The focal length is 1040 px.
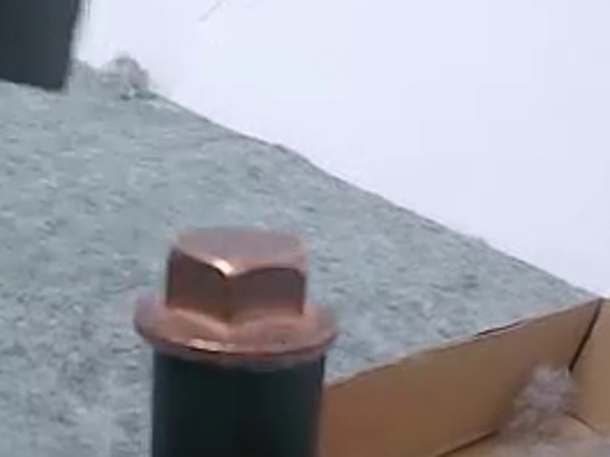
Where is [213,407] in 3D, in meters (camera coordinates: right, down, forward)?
(-0.010, 0.019, 0.108)

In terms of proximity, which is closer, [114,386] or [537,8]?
[114,386]

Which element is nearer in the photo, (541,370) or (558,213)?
(541,370)

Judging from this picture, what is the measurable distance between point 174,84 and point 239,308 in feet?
1.453

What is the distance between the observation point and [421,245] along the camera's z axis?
0.449 meters

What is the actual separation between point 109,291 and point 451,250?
0.173 meters

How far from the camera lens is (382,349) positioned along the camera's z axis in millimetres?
352

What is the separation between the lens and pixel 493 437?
304mm

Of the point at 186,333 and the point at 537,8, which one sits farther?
the point at 537,8

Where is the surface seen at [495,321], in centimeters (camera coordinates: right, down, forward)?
(7.3, 3.6, 39.9)

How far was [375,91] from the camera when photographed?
1.579 ft

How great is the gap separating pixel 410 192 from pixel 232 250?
0.379 m

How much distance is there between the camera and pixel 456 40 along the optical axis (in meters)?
0.456

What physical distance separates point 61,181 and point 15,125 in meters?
0.054

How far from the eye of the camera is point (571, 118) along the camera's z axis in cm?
43.9

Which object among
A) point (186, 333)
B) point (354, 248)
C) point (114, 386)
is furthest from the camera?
point (354, 248)

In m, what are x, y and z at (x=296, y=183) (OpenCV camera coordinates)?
(-0.004, -0.020, 0.475)

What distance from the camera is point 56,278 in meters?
0.334

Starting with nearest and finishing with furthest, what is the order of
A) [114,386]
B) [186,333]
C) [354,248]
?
[186,333] < [114,386] < [354,248]

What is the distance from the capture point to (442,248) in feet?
1.484

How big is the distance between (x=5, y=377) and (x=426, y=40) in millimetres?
261

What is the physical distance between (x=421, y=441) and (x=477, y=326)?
11.9cm

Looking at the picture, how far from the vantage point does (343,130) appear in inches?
19.49
